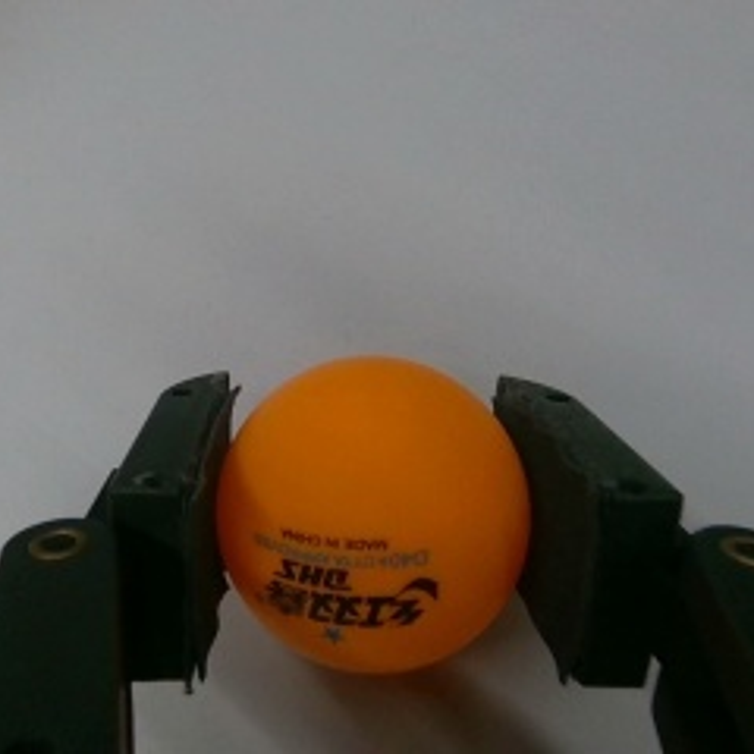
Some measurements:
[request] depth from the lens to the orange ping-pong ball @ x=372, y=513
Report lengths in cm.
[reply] 6.2 centimetres
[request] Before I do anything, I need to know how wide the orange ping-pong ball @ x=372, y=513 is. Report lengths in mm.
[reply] 32 millimetres
